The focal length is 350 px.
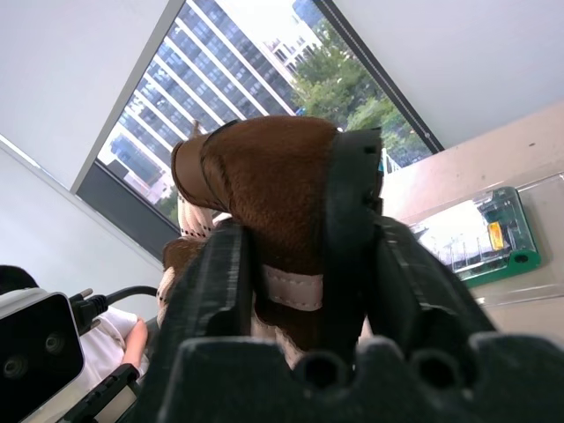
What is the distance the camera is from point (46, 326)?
0.138m

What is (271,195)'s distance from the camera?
83 millimetres

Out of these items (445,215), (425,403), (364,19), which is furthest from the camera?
(364,19)

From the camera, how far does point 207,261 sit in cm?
7.4

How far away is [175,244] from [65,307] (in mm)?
64

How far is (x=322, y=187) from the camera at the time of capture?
0.263 ft

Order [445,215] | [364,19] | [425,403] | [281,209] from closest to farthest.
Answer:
1. [425,403]
2. [281,209]
3. [445,215]
4. [364,19]

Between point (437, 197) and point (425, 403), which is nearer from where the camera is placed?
point (425, 403)

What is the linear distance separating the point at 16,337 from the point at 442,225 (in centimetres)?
43.6

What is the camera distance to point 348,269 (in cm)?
8.0

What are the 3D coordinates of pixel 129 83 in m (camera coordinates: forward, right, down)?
(1.101, -0.473, -0.409)

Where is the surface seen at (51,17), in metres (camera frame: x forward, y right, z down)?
(1.030, -0.677, -0.583)

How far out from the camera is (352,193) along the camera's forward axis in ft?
0.258

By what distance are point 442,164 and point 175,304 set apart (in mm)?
602

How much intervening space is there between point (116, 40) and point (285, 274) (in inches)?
46.12

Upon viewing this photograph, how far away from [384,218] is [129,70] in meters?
1.184

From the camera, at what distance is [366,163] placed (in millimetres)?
80

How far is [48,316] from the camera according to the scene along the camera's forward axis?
13.8 cm

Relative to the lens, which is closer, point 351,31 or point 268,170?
point 268,170

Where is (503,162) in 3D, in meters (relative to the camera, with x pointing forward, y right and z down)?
(0.465, 0.305, -0.066)

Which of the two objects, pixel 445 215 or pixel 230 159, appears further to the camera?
pixel 445 215

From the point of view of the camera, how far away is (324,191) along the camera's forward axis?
80 mm

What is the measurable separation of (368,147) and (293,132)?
0.062 ft
